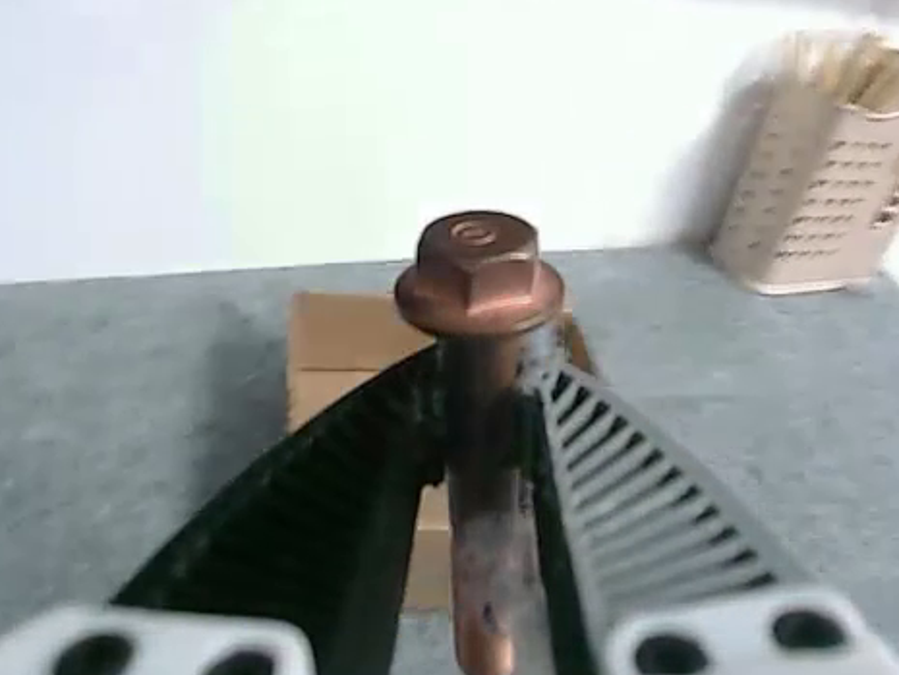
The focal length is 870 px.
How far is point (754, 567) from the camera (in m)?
0.080
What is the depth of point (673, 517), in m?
0.086
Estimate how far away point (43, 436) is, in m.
0.395
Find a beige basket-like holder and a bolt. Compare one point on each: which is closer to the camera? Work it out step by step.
Beige basket-like holder: at (834, 169), depth ~ 62.8 cm
Bolt: at (480, 447), depth ~ 11.4 cm
Depths: 11.4 < 62.8
Closer to the camera: bolt
